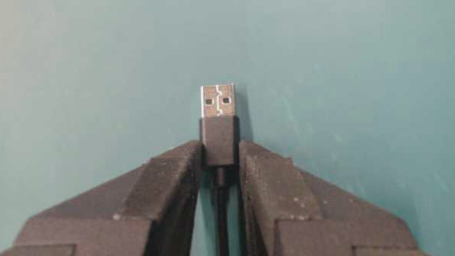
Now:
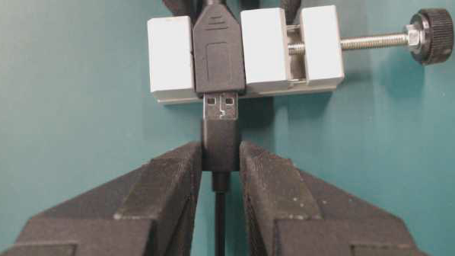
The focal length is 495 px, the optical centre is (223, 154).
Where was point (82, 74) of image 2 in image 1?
out of view
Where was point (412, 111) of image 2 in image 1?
out of view
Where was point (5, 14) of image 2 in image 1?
out of view
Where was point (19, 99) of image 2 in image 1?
out of view
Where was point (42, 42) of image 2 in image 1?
out of view
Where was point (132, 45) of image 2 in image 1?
out of view
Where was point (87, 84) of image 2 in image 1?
out of view
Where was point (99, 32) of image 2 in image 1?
out of view
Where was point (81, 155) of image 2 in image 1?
out of view
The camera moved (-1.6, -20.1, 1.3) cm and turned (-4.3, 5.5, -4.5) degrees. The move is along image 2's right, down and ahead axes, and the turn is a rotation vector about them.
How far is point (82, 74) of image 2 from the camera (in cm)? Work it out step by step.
In image 1: out of view, so can't triangulate
Depth ≈ 14.8 cm
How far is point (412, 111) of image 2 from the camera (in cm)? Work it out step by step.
In image 1: out of view, so can't triangulate
Depth ≈ 14.1 cm
